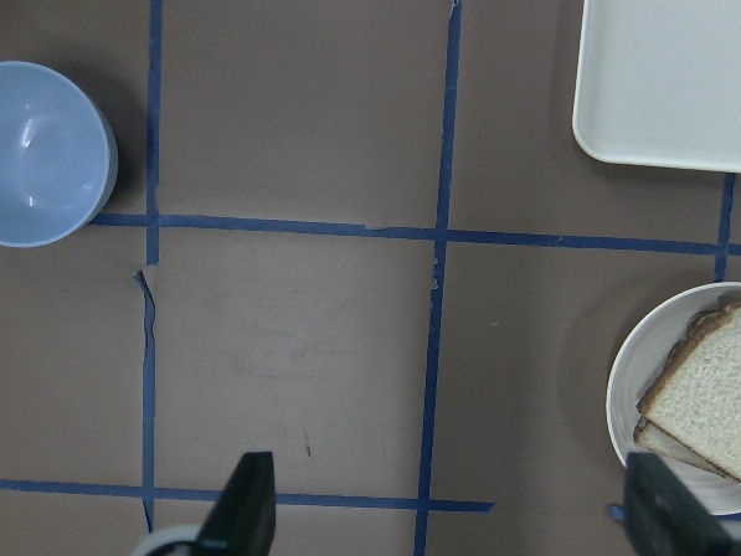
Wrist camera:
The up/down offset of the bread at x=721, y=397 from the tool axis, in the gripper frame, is 8.8 cm down.
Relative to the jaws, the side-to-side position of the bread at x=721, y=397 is 24.6 cm right.
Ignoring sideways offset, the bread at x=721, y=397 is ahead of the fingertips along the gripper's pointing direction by 30.0 cm.
